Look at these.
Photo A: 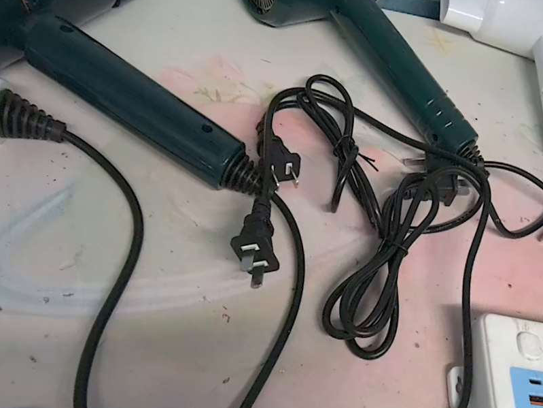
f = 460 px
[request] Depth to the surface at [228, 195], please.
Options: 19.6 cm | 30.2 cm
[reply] 30.2 cm
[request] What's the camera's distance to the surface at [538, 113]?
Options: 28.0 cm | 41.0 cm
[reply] 41.0 cm
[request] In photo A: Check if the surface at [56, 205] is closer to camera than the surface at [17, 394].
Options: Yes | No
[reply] No
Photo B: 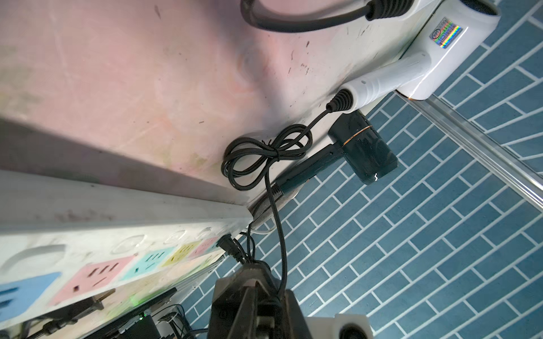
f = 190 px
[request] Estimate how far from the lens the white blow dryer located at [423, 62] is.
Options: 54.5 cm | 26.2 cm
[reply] 26.2 cm
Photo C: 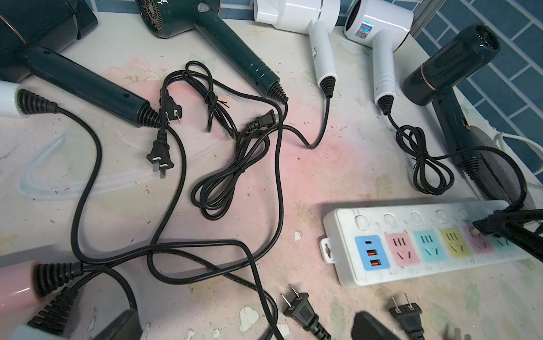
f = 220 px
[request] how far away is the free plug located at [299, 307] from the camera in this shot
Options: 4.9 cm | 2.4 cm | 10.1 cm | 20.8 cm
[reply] 20.8 cm
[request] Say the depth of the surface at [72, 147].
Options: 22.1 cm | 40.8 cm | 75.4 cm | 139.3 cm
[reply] 22.1 cm
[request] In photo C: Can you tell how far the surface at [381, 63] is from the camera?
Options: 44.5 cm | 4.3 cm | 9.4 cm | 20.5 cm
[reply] 44.5 cm
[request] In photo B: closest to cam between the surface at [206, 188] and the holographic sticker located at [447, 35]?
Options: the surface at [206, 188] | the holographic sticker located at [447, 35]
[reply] the surface at [206, 188]
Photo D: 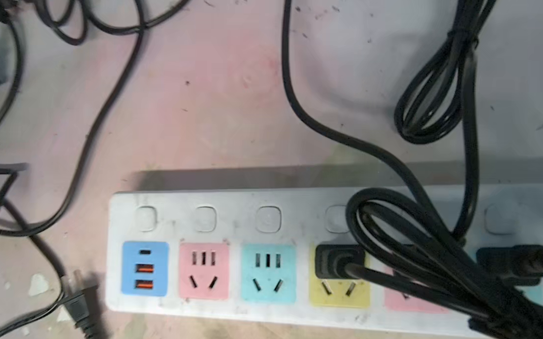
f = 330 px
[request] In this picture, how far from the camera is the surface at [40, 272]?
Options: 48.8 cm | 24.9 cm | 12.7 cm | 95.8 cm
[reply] 24.9 cm
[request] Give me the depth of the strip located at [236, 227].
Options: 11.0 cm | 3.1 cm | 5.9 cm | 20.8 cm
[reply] 20.8 cm
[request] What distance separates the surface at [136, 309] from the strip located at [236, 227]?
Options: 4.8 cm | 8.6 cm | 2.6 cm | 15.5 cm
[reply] 8.6 cm
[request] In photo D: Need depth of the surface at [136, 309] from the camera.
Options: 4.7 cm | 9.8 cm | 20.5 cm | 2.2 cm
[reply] 20.5 cm
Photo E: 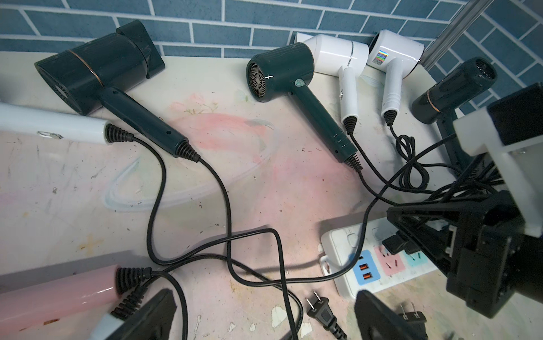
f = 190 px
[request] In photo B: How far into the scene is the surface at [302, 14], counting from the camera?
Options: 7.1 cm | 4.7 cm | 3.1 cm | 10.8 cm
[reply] 10.8 cm
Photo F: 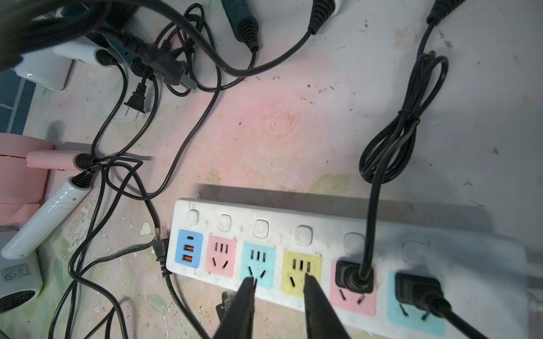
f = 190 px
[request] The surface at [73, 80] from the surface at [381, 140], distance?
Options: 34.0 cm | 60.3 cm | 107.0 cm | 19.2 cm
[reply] 60.3 cm
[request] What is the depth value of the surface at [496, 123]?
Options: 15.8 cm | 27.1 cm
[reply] 15.8 cm
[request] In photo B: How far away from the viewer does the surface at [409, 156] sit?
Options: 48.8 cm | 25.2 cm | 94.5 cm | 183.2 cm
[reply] 48.8 cm
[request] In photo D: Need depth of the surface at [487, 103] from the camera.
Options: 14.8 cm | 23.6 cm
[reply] 23.6 cm
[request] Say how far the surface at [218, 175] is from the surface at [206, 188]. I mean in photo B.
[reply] 1.8 cm
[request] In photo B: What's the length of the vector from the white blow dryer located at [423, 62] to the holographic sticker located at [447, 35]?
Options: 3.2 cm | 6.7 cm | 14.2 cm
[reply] 3.2 cm
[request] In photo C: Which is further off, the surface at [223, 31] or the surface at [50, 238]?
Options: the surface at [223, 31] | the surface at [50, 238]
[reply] the surface at [223, 31]
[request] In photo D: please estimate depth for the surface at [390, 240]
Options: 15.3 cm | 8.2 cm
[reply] 15.3 cm
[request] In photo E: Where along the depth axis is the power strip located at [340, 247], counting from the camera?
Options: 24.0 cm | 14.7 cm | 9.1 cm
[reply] 24.0 cm
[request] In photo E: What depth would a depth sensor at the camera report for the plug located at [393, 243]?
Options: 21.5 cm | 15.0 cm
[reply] 21.5 cm
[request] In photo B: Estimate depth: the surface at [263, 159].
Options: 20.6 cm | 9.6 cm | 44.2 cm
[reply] 20.6 cm
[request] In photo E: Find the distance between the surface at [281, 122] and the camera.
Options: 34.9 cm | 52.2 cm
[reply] 34.9 cm
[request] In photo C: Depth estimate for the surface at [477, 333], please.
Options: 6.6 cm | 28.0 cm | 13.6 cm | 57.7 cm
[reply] 28.0 cm
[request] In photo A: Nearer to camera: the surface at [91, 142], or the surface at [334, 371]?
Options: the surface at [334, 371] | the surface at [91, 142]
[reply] the surface at [334, 371]
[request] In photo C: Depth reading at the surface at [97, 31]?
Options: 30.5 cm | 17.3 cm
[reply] 30.5 cm
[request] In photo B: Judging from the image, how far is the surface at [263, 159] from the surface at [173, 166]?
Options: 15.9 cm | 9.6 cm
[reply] 9.6 cm
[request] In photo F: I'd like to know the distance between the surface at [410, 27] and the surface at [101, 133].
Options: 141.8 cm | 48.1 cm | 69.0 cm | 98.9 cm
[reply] 48.1 cm
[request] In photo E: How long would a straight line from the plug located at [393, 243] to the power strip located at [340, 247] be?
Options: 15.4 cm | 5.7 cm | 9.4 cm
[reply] 5.7 cm
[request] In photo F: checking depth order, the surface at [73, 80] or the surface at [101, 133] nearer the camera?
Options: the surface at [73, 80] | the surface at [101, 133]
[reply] the surface at [101, 133]
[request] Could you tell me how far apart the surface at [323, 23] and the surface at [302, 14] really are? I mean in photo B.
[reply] 1.5 cm
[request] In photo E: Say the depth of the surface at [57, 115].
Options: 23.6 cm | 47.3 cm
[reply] 23.6 cm
